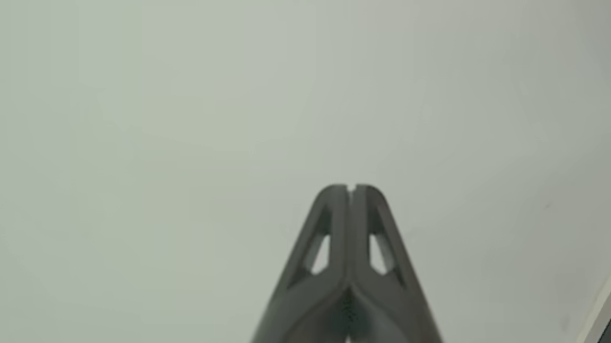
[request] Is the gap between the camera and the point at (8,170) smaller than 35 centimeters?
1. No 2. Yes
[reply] 1
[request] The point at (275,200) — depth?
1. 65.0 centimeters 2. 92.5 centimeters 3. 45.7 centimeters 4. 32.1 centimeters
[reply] 1
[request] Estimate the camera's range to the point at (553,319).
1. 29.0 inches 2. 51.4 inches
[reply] 1
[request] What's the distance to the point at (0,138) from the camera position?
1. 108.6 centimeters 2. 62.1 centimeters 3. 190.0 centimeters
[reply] 2
